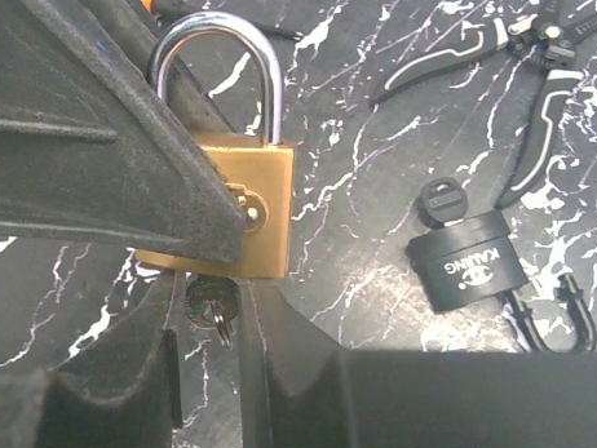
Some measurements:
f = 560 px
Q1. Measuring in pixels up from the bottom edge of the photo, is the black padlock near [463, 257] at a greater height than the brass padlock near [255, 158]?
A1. no

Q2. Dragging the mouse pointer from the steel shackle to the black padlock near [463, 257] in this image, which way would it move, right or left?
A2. right

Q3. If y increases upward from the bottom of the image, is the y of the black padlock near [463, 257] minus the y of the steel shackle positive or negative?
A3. negative

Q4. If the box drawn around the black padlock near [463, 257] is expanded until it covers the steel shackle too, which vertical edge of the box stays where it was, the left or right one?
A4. right

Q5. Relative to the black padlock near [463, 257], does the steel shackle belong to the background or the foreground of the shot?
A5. the foreground

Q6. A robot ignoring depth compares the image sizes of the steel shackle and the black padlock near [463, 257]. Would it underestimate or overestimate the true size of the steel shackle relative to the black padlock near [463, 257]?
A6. overestimate

